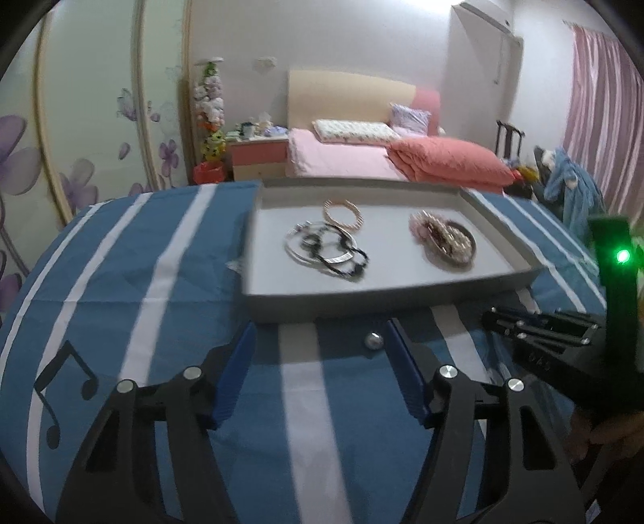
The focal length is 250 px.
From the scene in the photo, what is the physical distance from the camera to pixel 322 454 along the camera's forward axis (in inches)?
4.42

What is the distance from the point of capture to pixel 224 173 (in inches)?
70.16

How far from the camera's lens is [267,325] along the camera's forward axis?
0.593ft

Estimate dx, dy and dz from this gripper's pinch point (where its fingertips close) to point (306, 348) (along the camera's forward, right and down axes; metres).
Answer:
(0.038, -0.010, 0.026)

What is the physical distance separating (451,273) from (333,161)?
1.279 meters

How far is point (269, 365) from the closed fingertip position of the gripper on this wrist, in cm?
5.6

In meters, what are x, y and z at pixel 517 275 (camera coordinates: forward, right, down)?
(0.197, 0.203, 0.013)

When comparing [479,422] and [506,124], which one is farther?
[506,124]

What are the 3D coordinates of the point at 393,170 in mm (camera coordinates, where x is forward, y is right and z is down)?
(1332, 416, -535)

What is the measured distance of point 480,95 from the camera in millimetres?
1867

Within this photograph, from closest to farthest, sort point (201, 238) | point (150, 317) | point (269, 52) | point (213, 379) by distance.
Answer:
point (213, 379) < point (150, 317) < point (201, 238) < point (269, 52)

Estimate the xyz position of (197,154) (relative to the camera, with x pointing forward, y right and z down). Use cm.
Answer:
(184.8, -109.6, -95.7)

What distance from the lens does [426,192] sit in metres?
0.352

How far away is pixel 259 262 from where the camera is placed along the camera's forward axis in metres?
0.232

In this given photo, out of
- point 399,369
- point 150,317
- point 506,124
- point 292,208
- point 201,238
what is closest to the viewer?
point 399,369

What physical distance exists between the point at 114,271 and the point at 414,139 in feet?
4.839

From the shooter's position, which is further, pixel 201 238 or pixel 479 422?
pixel 201 238

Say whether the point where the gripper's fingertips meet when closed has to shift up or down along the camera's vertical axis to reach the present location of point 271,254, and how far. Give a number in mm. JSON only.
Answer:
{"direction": "up", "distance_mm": 42}

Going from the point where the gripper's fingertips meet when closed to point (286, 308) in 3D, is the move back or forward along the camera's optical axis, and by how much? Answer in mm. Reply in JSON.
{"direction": "forward", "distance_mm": 39}

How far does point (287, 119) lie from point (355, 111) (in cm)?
60.3

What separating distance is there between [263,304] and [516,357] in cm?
17.4

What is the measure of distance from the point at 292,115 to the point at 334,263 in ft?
6.626

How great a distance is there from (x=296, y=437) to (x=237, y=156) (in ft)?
6.403

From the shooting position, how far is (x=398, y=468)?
10.4 cm

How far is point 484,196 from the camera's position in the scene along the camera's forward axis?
438 millimetres

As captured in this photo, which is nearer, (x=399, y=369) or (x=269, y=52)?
(x=399, y=369)

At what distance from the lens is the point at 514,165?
5.740 feet
